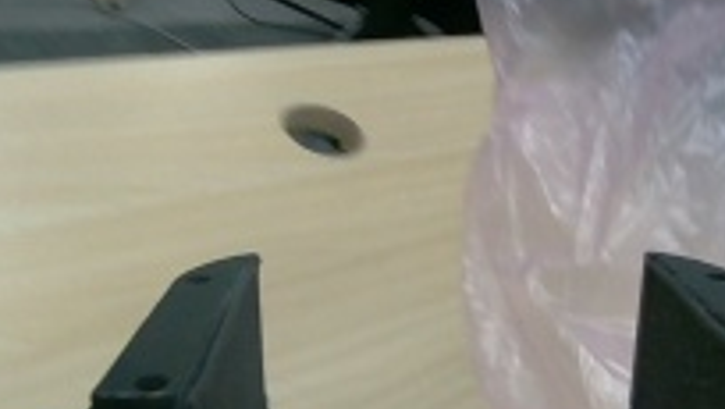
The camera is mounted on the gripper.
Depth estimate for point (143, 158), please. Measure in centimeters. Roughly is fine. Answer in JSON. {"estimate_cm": 39}
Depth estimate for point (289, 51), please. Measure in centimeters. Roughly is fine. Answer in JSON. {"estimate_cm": 52}
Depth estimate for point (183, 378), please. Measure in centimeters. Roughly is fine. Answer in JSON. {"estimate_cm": 7}
